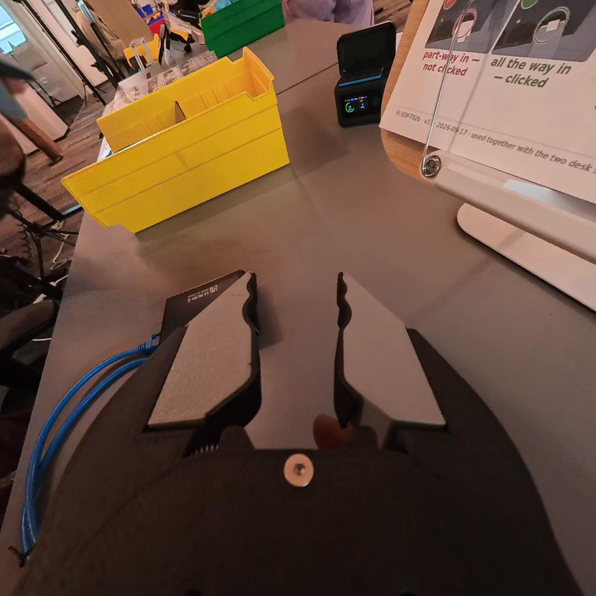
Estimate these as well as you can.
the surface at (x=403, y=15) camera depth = 294.0 cm
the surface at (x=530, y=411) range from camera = 14.7 cm
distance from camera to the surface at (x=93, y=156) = 335.3 cm
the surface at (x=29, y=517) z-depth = 18.4 cm
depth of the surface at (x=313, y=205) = 30.5 cm
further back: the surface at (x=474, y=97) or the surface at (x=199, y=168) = The surface at (x=199, y=168)
